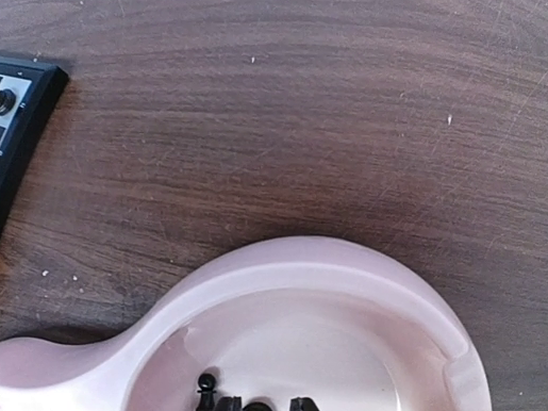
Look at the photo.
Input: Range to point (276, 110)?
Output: 17.5 cm
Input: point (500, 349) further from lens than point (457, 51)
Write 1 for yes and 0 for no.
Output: 0
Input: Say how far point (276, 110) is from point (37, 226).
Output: 14.7 cm
